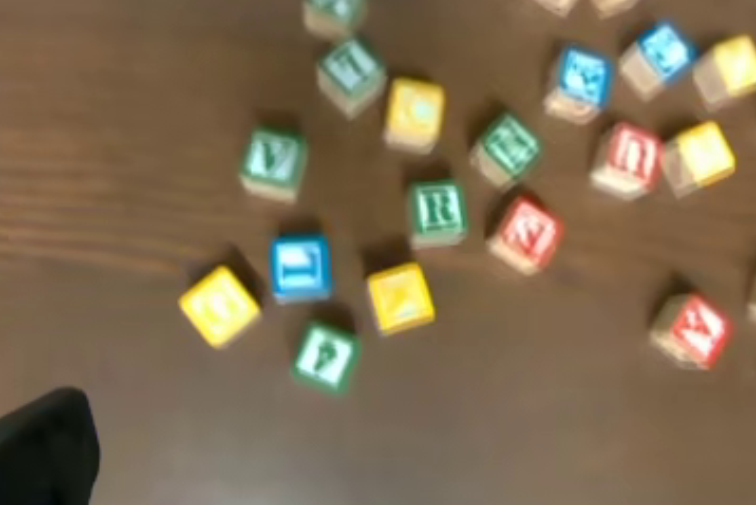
### Teleop here, how wide is the yellow block located at (x=220, y=309) so I can set the jaws? Round it.
3 centimeters

